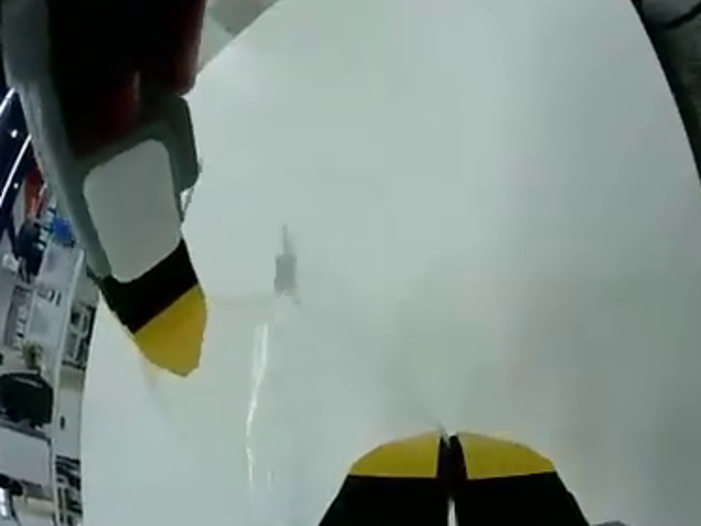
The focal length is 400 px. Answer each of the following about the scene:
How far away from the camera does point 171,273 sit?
0.095 meters

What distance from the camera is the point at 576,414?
141 millimetres

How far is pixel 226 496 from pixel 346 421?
175 millimetres

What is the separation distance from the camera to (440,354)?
201 millimetres

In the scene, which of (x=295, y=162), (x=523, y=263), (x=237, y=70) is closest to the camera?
(x=523, y=263)

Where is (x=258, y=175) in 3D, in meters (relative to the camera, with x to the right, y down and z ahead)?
(-0.104, -0.093, 0.422)

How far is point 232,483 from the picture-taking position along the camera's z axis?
0.983 ft

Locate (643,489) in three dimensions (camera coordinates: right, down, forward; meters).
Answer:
(0.110, 0.094, 0.107)

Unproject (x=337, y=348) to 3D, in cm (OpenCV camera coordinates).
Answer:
(-1.0, 5.5, 25.7)

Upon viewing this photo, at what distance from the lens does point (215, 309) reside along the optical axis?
1.297 feet

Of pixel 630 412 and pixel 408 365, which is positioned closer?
pixel 630 412

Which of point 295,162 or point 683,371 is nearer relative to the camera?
point 683,371

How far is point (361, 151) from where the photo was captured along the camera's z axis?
309 millimetres

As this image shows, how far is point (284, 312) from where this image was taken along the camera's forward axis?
309 millimetres

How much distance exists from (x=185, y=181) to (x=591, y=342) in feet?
0.535

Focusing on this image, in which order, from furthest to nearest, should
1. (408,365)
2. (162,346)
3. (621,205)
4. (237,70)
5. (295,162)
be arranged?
(237,70) > (295,162) > (408,365) > (621,205) > (162,346)

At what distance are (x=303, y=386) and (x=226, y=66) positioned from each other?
768mm

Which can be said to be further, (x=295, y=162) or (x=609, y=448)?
(x=295, y=162)

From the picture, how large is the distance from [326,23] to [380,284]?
0.413 meters

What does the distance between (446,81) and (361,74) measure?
11.3 cm

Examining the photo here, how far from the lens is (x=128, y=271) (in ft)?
0.260

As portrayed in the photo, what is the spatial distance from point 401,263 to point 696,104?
0.195 metres

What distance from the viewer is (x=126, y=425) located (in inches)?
21.38
